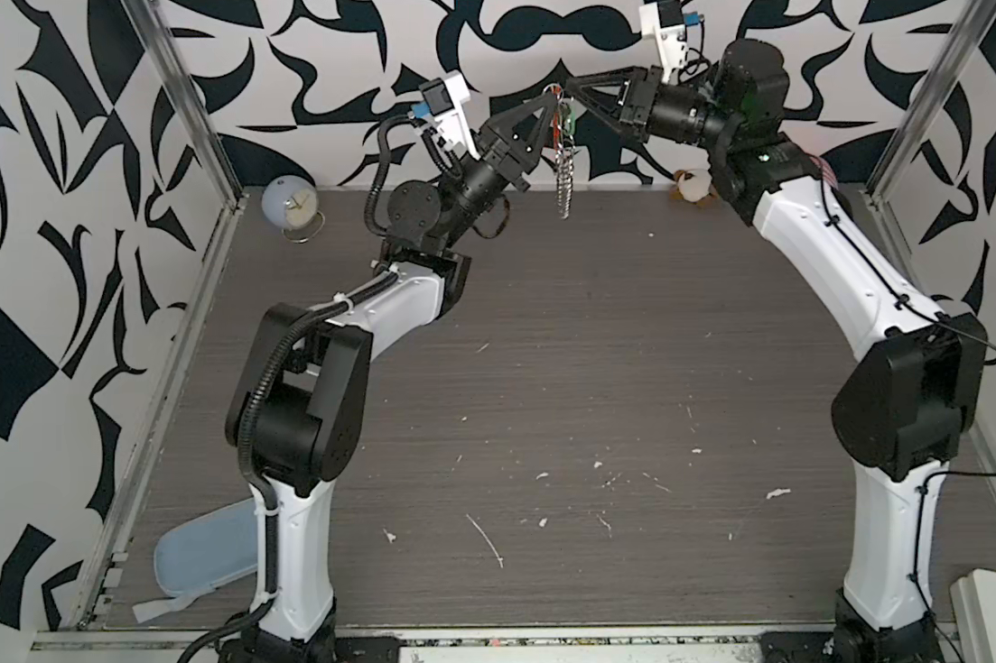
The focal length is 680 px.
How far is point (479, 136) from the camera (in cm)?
75.3
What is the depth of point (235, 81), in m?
1.111
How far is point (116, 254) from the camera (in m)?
0.955
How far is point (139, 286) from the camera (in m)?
1.011
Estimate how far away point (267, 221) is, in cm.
112.4
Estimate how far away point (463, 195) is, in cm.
75.3
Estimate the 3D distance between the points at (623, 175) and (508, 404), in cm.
51.5
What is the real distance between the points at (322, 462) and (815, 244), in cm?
45.4
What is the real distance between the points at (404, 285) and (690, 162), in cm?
72.9
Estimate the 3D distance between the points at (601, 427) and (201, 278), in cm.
73.3
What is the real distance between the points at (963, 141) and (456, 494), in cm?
93.2
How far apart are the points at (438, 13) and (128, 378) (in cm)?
69.2
